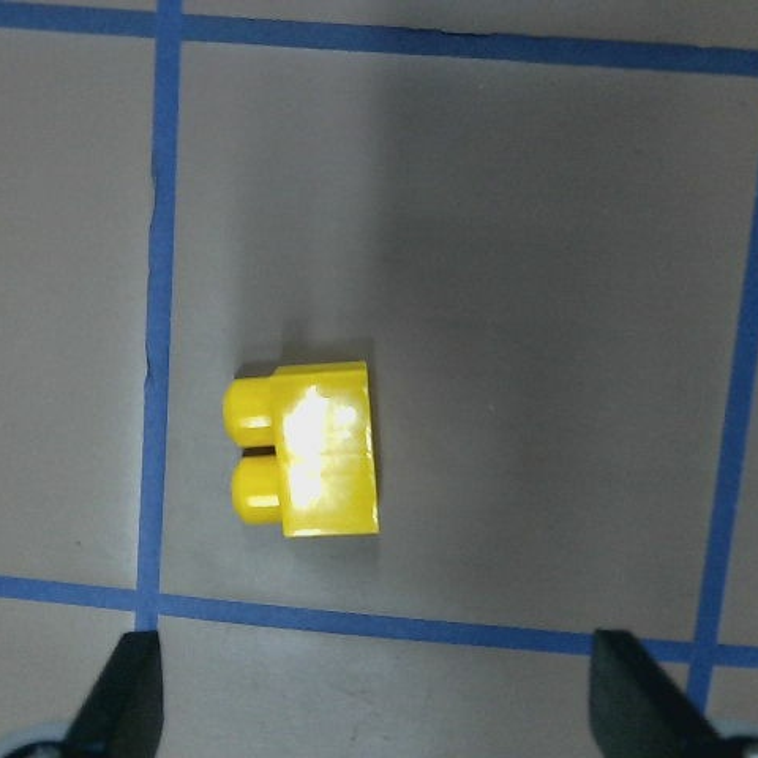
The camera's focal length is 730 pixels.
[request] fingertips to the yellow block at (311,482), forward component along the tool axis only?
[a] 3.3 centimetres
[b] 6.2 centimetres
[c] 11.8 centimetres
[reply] c
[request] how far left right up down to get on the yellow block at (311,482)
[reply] 1.8 centimetres to the left; 0.6 centimetres up
